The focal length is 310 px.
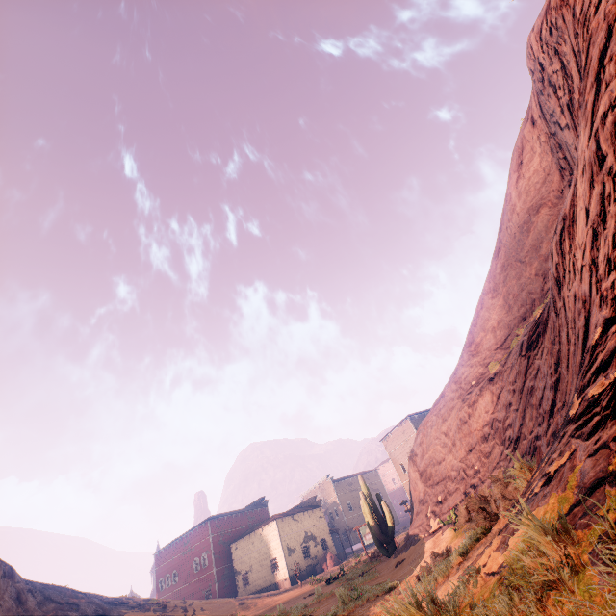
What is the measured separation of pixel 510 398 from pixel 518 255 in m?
7.03

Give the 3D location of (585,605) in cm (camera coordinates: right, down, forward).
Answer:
(135, 145, 150)

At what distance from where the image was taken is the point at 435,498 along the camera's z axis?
47.5ft

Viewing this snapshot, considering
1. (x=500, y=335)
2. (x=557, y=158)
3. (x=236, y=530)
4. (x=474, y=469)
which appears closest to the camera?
(x=557, y=158)

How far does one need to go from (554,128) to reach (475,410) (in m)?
10.9

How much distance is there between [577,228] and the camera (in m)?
5.00

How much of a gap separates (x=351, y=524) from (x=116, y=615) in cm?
4298

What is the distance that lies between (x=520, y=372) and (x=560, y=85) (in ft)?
27.0

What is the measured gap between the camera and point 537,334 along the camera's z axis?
29.8 feet

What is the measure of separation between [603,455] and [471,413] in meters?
13.3

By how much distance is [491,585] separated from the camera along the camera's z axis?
102 inches

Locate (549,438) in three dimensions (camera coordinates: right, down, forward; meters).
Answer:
(5.27, 2.85, 6.73)

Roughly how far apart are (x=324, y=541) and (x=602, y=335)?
52925 mm

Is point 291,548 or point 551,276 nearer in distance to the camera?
point 551,276

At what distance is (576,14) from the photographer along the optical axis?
598 centimetres

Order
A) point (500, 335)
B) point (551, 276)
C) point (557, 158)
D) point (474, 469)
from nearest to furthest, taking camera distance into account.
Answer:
point (551, 276), point (557, 158), point (474, 469), point (500, 335)

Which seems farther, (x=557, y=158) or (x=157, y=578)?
(x=157, y=578)

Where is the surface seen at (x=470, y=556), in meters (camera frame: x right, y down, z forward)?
(2.25, 3.46, 4.28)

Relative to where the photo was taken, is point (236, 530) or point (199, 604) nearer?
point (199, 604)

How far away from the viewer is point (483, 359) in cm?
1583

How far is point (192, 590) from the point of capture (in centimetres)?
4425

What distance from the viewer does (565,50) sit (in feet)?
23.9

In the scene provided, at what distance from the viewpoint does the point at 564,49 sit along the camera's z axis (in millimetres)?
7324
